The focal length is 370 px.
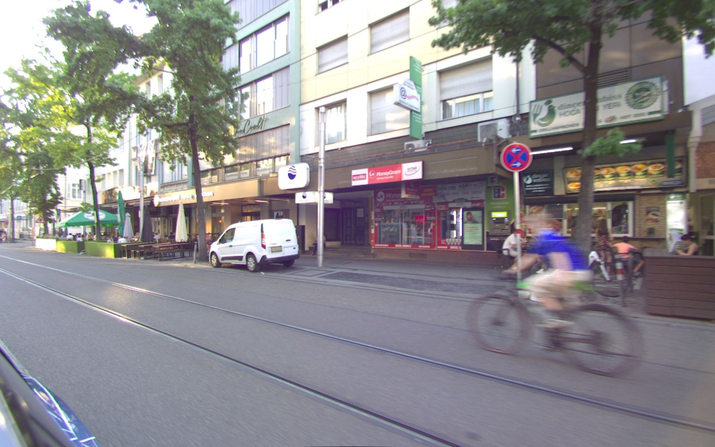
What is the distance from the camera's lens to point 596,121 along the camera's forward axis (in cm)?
761

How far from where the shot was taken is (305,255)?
18457mm

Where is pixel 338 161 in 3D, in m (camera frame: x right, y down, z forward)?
(-0.64, -2.83, 17.85)

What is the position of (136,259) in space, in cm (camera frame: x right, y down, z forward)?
(-1207, 204, 2084)

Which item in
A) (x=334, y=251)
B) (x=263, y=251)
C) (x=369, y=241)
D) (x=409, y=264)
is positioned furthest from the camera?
(x=369, y=241)

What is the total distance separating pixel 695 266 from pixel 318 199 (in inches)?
493

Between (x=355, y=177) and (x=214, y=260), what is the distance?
6.61 m

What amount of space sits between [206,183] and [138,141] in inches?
544

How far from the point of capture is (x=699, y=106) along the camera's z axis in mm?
8142

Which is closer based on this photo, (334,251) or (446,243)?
(446,243)

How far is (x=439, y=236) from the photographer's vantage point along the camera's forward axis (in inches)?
567

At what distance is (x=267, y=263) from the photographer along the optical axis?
1298 cm

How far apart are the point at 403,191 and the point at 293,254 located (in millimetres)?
5207

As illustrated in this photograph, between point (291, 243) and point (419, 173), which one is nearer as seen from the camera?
point (419, 173)

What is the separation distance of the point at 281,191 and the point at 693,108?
44.9 feet

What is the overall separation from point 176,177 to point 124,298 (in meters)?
21.8

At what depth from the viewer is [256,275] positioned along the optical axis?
12805mm

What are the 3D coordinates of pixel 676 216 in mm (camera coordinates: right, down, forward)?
(8804, -150, 10090)

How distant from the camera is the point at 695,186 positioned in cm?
958

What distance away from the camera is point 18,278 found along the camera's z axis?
12.6m

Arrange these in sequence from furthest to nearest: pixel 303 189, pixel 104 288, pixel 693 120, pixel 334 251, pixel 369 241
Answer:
pixel 369 241, pixel 334 251, pixel 303 189, pixel 104 288, pixel 693 120

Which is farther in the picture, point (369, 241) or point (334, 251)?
point (369, 241)

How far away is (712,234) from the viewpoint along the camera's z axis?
10.1 metres
